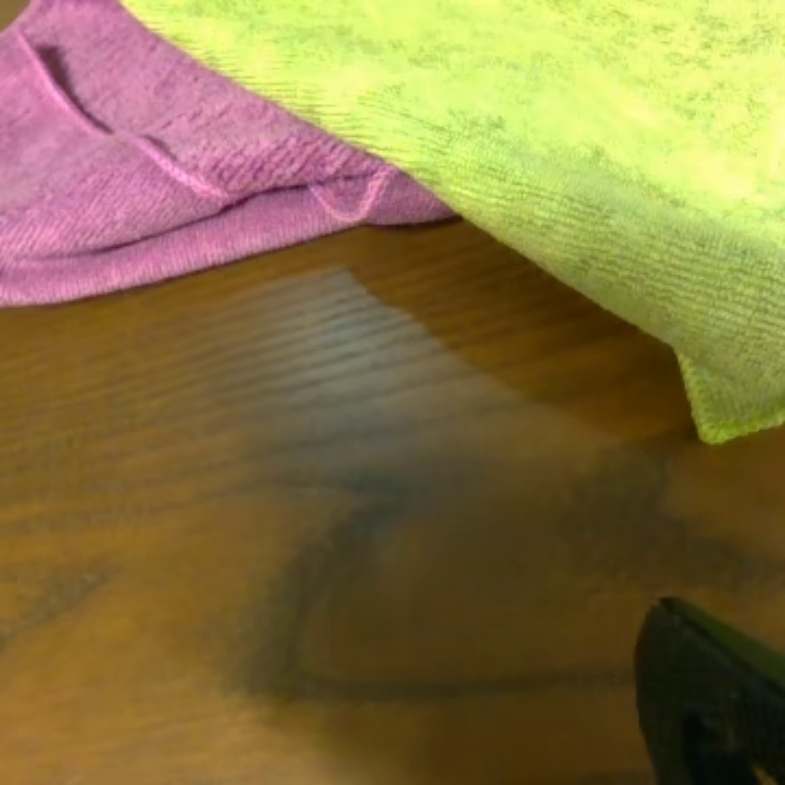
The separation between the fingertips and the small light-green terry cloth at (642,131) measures 0.191 m.
